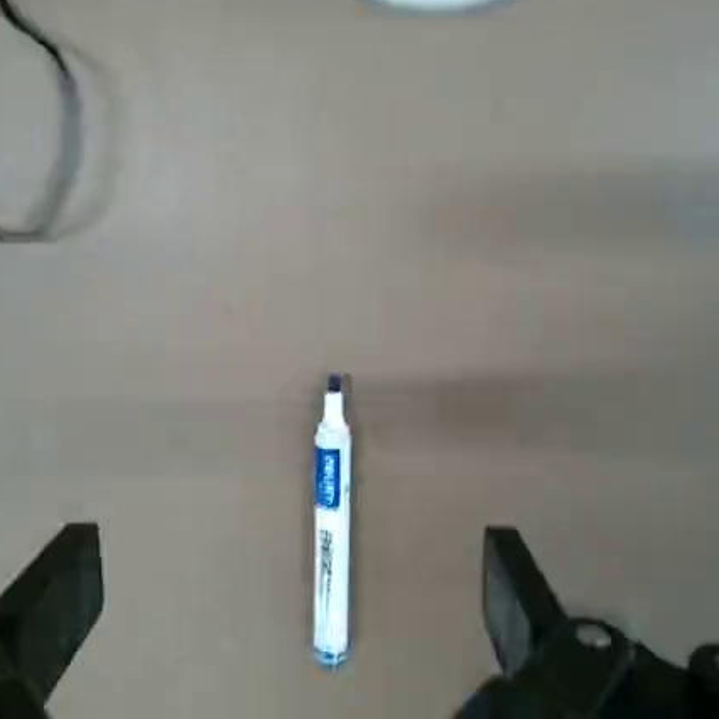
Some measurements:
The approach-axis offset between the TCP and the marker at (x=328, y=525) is 14 cm.
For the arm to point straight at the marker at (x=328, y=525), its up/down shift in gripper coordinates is 6 cm down.
